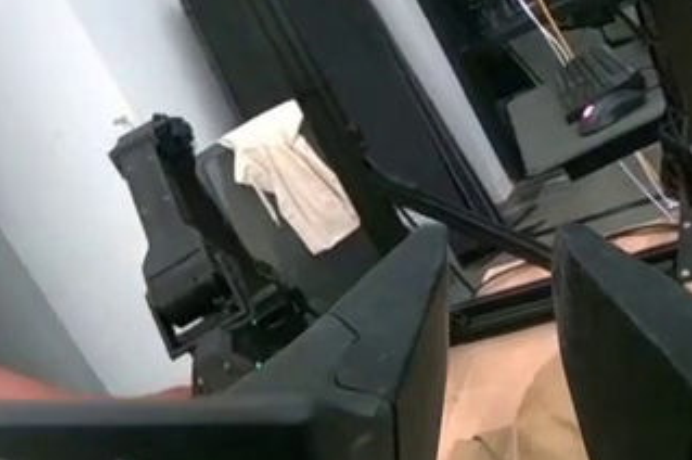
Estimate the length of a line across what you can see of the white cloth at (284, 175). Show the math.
Real size ≈ 43.8 cm
Edge pixels: (254, 118), (325, 250)
Size in the image = sqrt((325 - 254)^2 + (250 - 118)^2) = 150 px
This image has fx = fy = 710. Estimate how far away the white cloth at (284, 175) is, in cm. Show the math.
Distance from the camera = focal length * real size / size in the image = 710 * 43.8 / 150 = 207.3 cm
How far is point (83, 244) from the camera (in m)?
3.382
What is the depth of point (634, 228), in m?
0.887
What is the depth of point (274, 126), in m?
2.057
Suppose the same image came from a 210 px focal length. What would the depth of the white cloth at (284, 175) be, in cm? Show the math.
Distance from the camera = focal length * real size / size in the image = 210 * 43.8 / 150 = 61.3 cm
